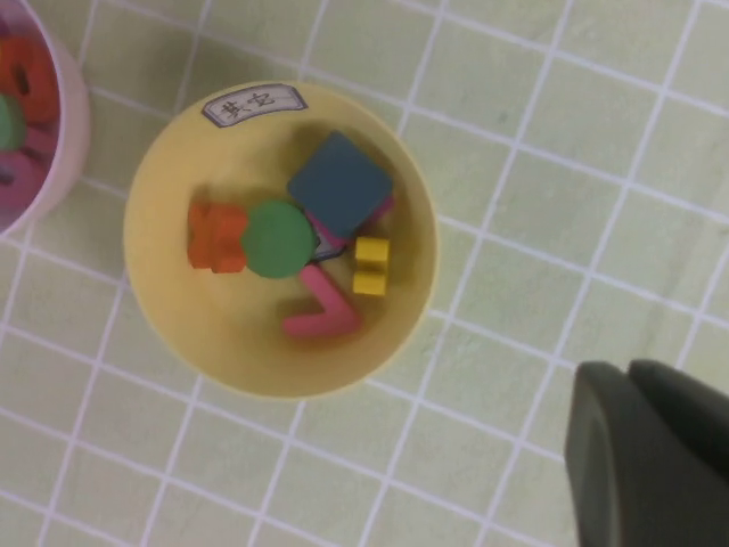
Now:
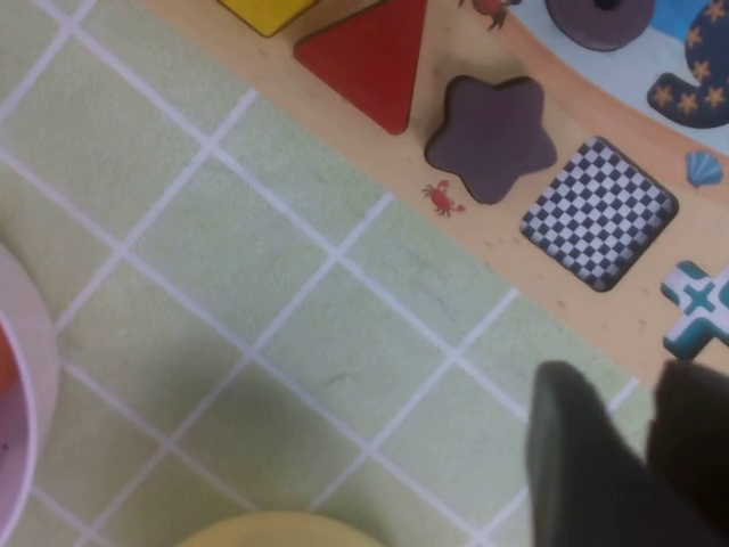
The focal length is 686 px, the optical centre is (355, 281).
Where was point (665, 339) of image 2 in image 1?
out of view
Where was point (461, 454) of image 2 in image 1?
[384, 54]
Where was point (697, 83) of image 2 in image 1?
out of view
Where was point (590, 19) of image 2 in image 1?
out of view
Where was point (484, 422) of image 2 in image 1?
[390, 22]
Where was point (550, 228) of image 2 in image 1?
out of view
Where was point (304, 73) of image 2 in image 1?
out of view
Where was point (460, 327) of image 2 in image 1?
out of view
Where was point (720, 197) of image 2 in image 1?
out of view
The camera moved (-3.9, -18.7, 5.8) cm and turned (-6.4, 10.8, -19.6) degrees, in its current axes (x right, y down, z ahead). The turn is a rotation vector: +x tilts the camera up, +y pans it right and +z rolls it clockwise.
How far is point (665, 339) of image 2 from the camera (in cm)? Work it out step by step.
Match in image 1: out of view, so can't triangulate
Depth ≈ 22.0 cm
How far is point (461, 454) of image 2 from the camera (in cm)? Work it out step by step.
Match in image 1: (384, 54)
Lens distortion: small
Corrected for the turn = (384, 54) rotated by (6.4, -10.8, 19.6) degrees = (347, -31)
Shift in y = -31 - 454 = -485 px
Pixels from centre = -31 - 281 = -312 px
Depth = (focal length × move down - pixels from centre × move ahead) / shift = (686 × (-18.7) - (-312) × 5.8) / (-485) = (-12828.2 - (-1809.6)) / (-485) = -11018.6 / (-485) = 22.7 cm
